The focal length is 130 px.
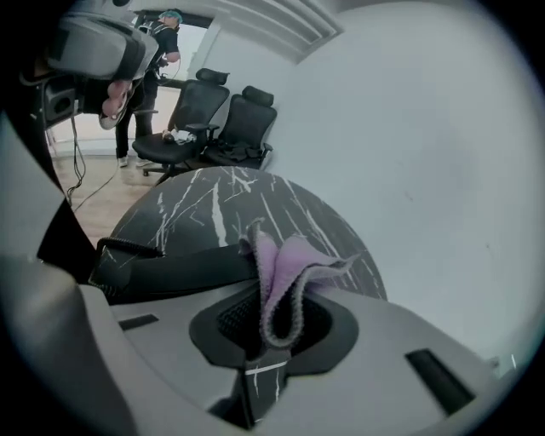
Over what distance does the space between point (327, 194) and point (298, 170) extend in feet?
1.10

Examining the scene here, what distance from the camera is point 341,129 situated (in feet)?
2.07

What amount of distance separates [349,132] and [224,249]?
822 millimetres

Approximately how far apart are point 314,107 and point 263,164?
730 mm

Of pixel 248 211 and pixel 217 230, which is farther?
pixel 248 211

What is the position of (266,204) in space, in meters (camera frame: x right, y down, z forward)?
(-0.025, -0.034, 0.387)

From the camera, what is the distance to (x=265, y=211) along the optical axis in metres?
0.36

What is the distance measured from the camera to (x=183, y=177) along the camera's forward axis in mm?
308

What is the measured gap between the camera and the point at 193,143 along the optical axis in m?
0.96

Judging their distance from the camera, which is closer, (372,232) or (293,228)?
(293,228)

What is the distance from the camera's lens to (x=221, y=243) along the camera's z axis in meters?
0.24

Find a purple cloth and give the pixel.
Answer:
(285, 273)

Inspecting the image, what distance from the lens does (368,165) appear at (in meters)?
0.51

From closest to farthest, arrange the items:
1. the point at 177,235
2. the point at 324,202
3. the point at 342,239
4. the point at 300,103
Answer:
the point at 177,235 → the point at 342,239 → the point at 324,202 → the point at 300,103

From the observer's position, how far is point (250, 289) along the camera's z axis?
0.256 ft

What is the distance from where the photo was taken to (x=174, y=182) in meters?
0.28

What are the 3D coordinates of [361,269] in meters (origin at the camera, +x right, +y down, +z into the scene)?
(0.298, 0.185, 0.380)

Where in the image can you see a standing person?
(144,86)

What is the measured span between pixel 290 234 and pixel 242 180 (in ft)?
0.80
